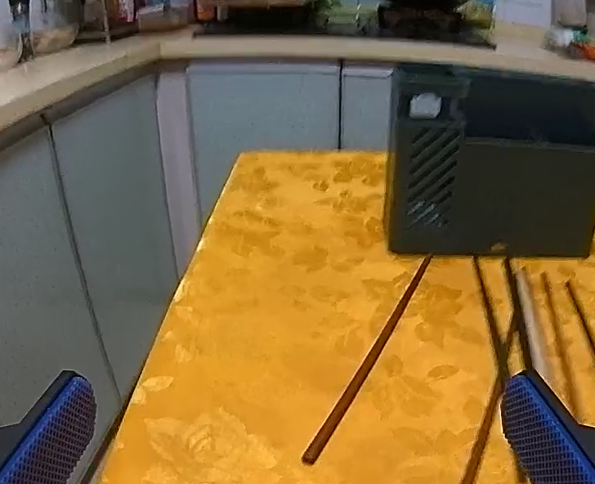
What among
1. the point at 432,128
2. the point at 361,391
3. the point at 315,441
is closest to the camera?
the point at 315,441

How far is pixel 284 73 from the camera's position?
108.5 cm

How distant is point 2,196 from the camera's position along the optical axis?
25.41 inches

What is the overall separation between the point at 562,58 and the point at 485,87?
81.2 cm

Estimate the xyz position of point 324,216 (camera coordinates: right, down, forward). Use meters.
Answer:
(0.028, -0.027, 0.523)

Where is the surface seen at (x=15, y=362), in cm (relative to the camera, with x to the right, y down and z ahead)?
(-44.4, 19.1, 69.2)

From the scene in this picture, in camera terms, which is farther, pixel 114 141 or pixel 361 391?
pixel 114 141

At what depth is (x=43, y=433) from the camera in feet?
0.27

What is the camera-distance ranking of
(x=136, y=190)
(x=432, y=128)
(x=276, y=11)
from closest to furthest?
(x=432, y=128) → (x=136, y=190) → (x=276, y=11)

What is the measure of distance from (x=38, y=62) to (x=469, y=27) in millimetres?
1223

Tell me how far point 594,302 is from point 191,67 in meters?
1.00

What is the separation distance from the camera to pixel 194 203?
4.231 feet

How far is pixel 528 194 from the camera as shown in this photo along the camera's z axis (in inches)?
16.12

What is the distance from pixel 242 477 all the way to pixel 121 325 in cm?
89.6

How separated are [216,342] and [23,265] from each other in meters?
0.52

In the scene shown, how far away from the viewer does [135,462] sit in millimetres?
254

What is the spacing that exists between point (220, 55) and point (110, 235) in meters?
0.47

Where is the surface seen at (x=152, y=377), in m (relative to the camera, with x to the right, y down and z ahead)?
(-0.096, 0.089, 0.315)

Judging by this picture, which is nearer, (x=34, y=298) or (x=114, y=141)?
(x=34, y=298)

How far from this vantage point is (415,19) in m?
1.26

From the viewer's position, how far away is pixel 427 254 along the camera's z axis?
0.45m

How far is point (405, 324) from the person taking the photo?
36.6 cm

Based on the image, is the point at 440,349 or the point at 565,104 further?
the point at 565,104
